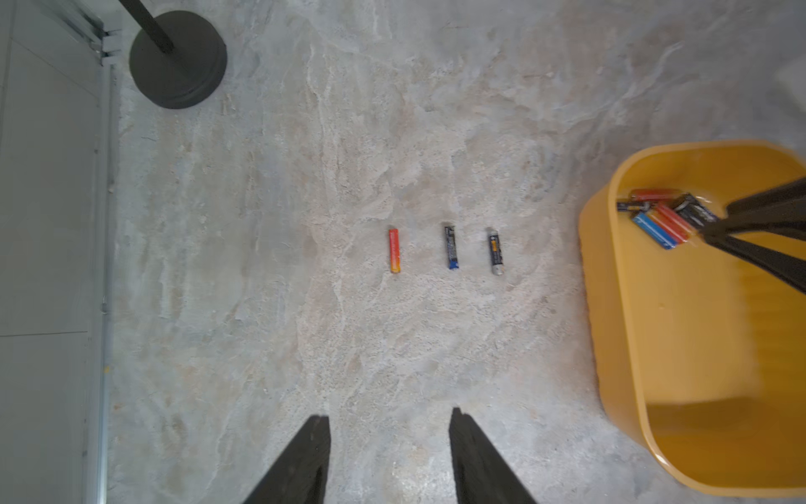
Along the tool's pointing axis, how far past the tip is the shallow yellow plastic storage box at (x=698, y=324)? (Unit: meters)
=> 0.147 meters
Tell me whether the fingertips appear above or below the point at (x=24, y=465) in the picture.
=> Above
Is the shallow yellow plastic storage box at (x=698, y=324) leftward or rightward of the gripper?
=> Right
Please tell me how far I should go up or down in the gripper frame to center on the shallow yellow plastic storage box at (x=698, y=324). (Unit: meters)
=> 0.080 meters down
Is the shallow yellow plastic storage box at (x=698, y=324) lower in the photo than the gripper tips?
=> No
